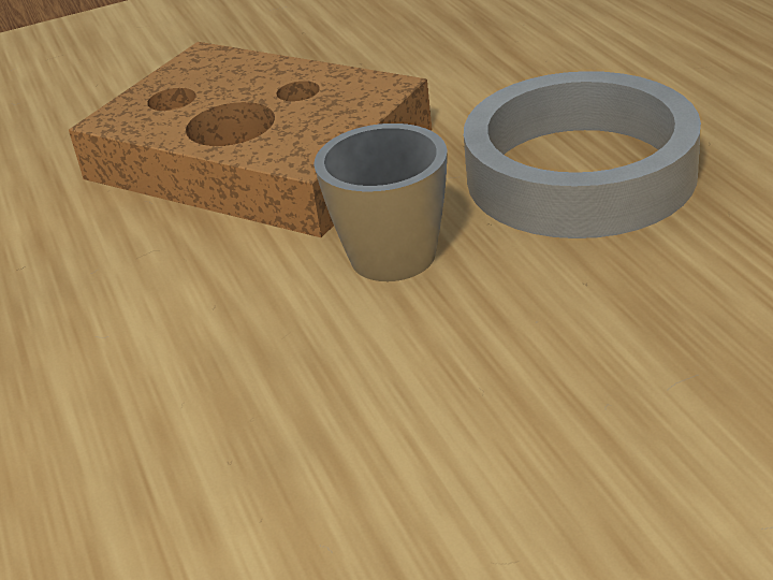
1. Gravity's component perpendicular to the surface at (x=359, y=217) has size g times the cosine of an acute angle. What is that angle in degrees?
roughly 82°
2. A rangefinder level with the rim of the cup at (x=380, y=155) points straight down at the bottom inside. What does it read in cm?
roughly 4 cm
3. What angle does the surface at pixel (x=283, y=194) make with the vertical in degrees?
roughly 0°
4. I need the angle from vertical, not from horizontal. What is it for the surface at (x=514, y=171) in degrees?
roughly 89°
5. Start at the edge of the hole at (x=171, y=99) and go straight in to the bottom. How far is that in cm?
roughly 1 cm
